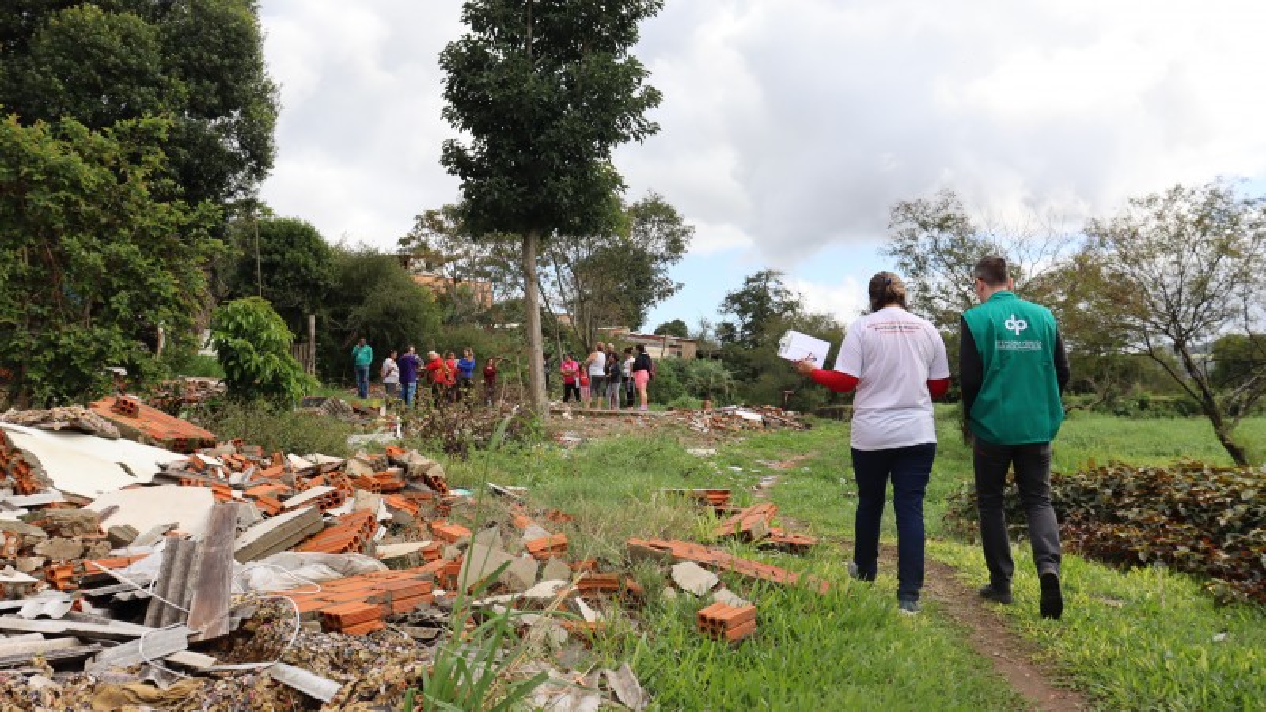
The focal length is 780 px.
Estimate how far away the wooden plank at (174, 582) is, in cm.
301.8
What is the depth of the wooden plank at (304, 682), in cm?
243.2
